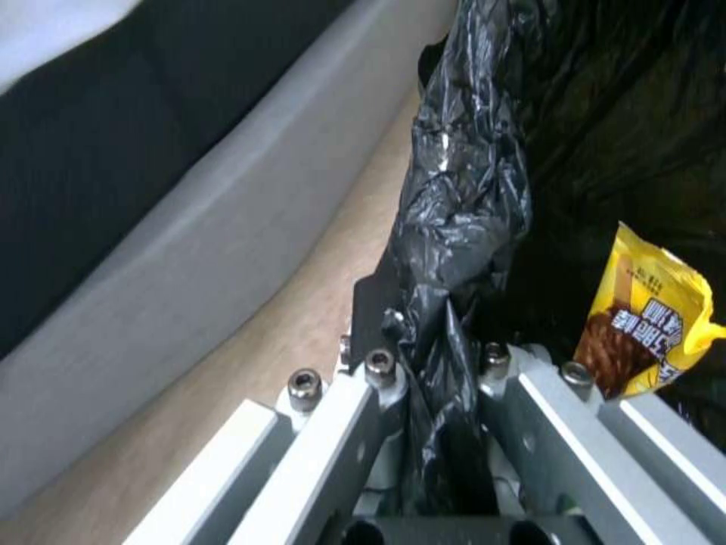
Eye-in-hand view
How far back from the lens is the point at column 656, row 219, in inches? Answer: roughly 9.0 inches
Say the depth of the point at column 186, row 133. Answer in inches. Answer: roughly 15.4 inches
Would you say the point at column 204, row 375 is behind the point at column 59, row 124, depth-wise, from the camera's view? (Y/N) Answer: Y
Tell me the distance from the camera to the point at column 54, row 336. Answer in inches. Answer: roughly 13.6 inches
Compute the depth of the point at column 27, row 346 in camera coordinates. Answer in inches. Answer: roughly 13.2 inches
